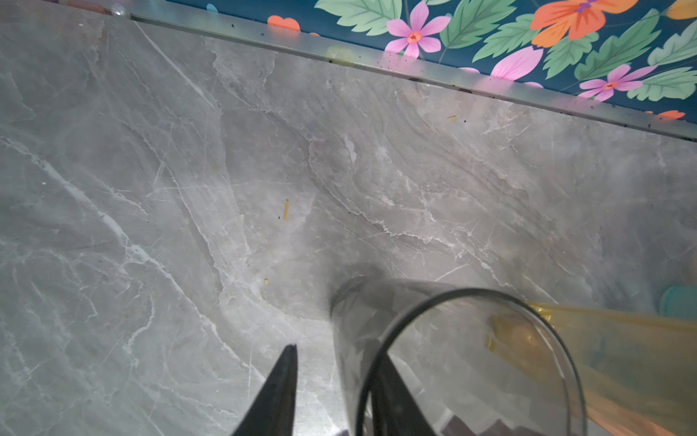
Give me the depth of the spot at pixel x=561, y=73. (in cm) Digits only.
27.4
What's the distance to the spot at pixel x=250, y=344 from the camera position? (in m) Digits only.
0.199
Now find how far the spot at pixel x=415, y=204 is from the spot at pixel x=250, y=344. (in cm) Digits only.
18.6
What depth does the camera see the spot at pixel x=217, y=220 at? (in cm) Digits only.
20.5
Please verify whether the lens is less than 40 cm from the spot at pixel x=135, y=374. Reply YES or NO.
YES.
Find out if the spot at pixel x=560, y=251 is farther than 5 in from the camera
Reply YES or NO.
YES.
